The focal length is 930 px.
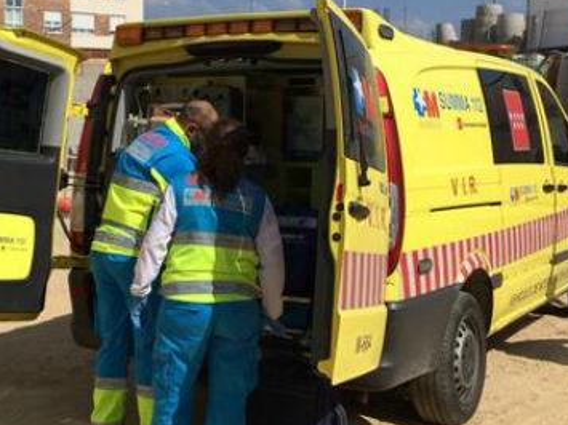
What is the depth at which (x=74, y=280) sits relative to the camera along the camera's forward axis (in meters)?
5.12

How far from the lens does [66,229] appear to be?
558cm

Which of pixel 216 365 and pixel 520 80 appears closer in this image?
pixel 216 365

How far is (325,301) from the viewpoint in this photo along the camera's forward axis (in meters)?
3.71

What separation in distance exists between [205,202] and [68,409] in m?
2.19

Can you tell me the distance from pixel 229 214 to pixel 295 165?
1.86m

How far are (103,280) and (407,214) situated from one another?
1466mm

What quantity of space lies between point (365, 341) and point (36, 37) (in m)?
2.47

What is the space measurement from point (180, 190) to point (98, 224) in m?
1.37

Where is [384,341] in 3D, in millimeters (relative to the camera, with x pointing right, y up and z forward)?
(449, -575, 4195)

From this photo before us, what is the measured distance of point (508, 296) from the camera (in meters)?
5.78

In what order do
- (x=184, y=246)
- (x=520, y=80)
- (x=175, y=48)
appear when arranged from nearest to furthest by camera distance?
1. (x=184, y=246)
2. (x=175, y=48)
3. (x=520, y=80)

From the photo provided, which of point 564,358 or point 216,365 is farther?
point 564,358

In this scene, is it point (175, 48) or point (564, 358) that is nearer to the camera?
point (175, 48)

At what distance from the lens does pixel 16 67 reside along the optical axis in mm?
4988

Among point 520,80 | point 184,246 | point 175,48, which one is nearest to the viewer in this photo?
point 184,246

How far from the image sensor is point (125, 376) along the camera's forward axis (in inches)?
182

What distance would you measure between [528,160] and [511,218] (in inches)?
22.5

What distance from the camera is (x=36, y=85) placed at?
5156mm

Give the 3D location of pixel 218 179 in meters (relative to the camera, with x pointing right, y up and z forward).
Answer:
(-0.28, 0.14, 3.90)

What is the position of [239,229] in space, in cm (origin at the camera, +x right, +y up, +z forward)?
(-19, -7, 395)

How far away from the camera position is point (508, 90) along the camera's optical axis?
605cm

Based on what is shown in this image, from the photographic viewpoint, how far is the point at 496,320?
18.6 ft
